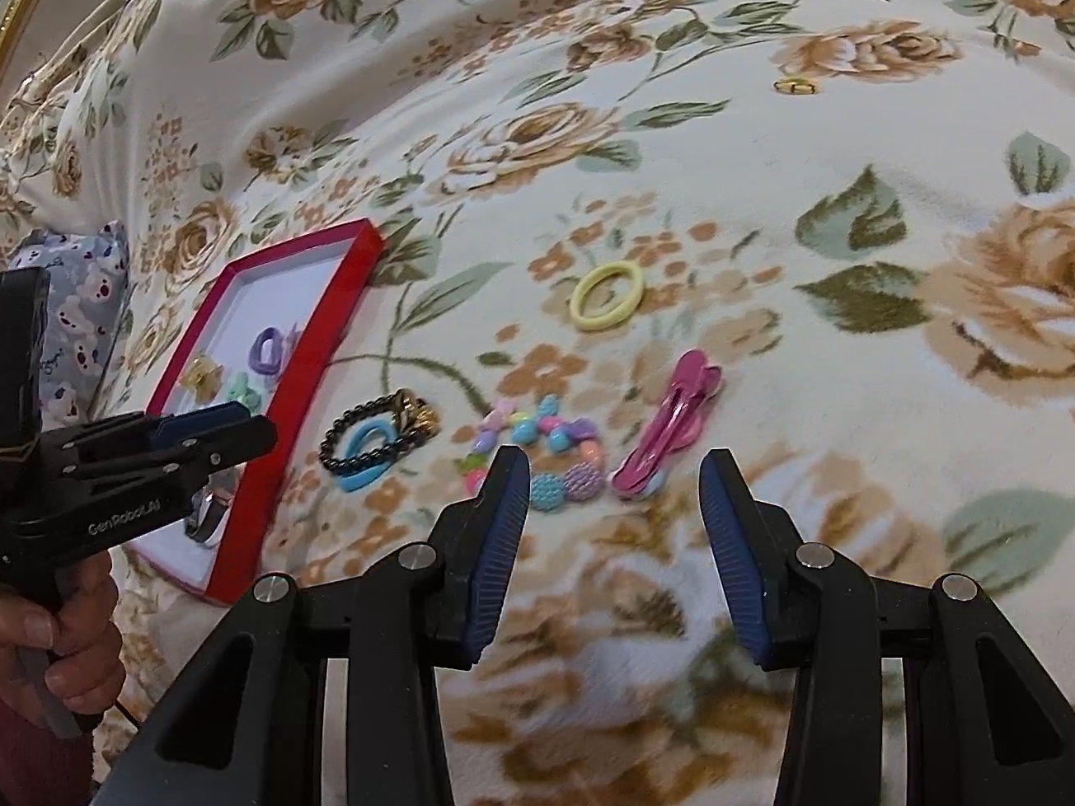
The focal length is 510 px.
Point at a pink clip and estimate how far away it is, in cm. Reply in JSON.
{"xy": [678, 424], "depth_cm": 17.5}
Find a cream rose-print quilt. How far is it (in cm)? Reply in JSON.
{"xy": [774, 36], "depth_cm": 36.2}
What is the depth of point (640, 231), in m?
0.262
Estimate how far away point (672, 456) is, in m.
0.171
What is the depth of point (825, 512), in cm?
13.6
